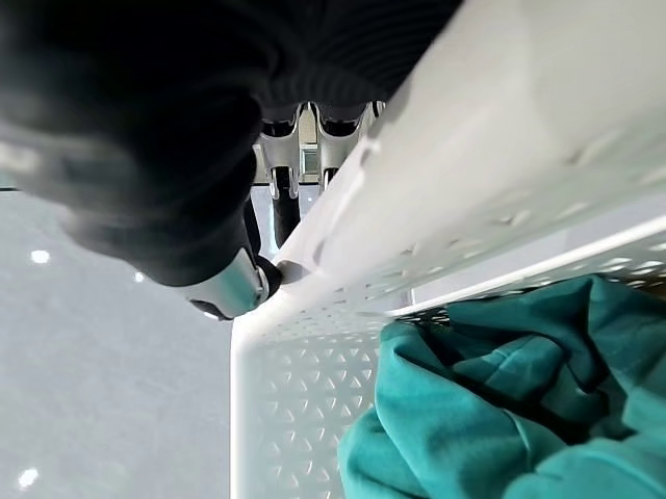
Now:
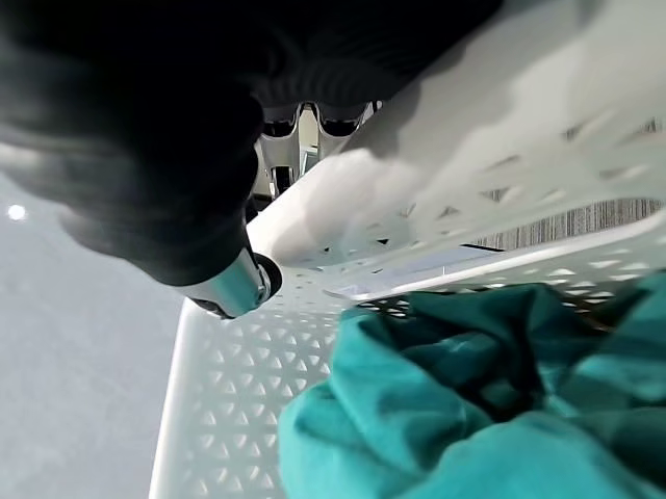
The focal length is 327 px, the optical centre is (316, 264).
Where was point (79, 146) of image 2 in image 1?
on the gripper
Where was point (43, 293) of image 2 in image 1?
[75, 314]
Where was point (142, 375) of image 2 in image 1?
[185, 382]
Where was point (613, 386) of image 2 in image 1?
out of view
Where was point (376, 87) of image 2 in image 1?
on the gripper
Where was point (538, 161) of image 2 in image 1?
moved
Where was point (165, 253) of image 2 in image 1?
on the gripper
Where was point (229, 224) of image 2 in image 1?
on the gripper
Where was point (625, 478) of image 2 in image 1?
out of view
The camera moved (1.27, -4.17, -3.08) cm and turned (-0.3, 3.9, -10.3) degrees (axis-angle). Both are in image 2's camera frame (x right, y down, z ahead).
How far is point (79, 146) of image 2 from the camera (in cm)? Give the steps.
Match in image 1: it moves with the camera, so can't triangulate
Depth by eye ≈ 4.7 cm
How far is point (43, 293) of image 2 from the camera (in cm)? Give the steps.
Match in image 1: (75, 314)
Lens distortion: small
With the camera's turn undone = (75, 314) rotated by (0.3, -3.9, 10.3) degrees = (34, 267)
Disparity in y = 267 - 293 = -26 px
Pixels from centre = 267 - 264 = 3 px
Depth = (focal length * move down - pixels from centre * move ahead) / disparity = (327 * (-4.17) - 3 * (-3.08)) / (-26) = (-1363.59 - (-9.24)) / (-26) = -1354.35 / (-26) = 52.1 cm
